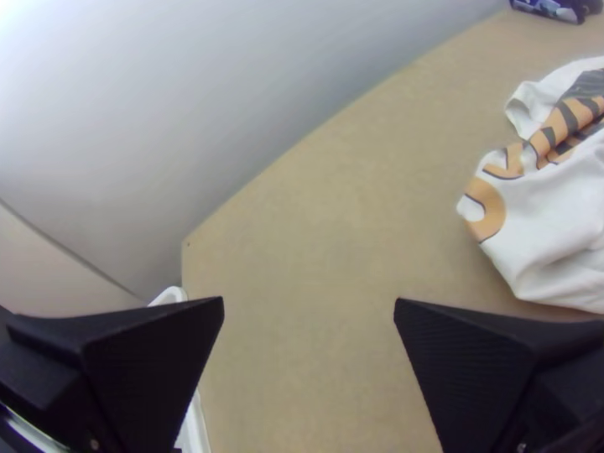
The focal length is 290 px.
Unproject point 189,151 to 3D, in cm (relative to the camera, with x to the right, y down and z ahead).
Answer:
(-25.9, -17.3, 61.5)

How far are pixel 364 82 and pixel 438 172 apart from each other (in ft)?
1.34

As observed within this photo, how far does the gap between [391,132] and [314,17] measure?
33.4cm

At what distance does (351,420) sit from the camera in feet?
0.71

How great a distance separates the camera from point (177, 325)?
0.07m

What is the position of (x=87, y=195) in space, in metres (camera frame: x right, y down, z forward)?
(-0.548, -0.083, 0.589)

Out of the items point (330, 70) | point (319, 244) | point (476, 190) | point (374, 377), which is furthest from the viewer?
point (330, 70)

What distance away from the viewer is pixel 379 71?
60.7 cm

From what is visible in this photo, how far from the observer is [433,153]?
0.34 m

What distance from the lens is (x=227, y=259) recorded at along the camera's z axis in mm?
463

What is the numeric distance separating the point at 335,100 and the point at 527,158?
535 millimetres

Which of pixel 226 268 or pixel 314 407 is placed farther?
pixel 226 268

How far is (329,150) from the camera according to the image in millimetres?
470

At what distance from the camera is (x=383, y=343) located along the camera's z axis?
0.811 ft

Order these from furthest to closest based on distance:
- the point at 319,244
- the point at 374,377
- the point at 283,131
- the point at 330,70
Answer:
the point at 283,131, the point at 330,70, the point at 319,244, the point at 374,377

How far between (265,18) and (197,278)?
1.740ft

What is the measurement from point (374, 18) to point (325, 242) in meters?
0.54

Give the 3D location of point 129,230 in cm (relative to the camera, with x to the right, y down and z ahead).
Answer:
(-46.9, 0.8, 68.9)

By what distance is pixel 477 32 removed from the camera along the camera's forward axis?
1.428ft

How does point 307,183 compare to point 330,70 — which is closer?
point 307,183

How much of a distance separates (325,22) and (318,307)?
1.861 ft

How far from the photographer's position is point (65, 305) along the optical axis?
2.531 ft

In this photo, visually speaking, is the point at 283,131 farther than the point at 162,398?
Yes
